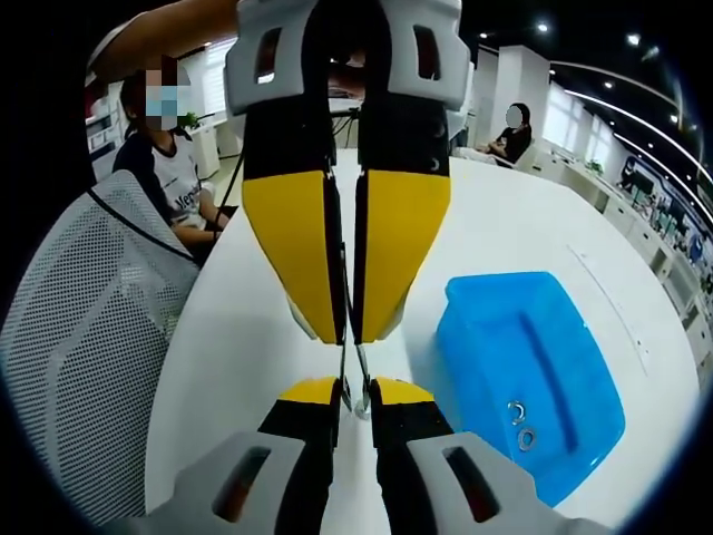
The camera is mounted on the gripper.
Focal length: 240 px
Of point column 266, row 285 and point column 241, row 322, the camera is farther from point column 266, row 285.
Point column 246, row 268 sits 23 cm from the camera.
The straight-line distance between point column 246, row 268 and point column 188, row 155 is 65 cm.
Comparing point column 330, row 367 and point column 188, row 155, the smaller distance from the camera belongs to point column 330, row 367.
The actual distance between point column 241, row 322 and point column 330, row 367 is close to 9 cm.
